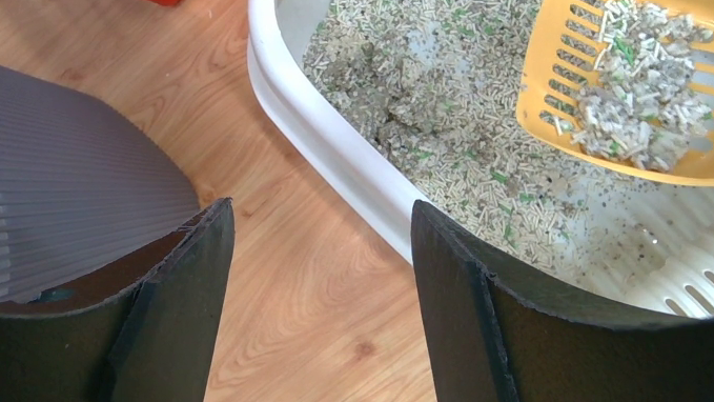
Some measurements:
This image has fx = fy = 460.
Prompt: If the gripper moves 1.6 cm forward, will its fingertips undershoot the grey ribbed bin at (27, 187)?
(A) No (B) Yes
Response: B

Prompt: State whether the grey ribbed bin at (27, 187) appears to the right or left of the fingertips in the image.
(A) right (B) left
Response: B

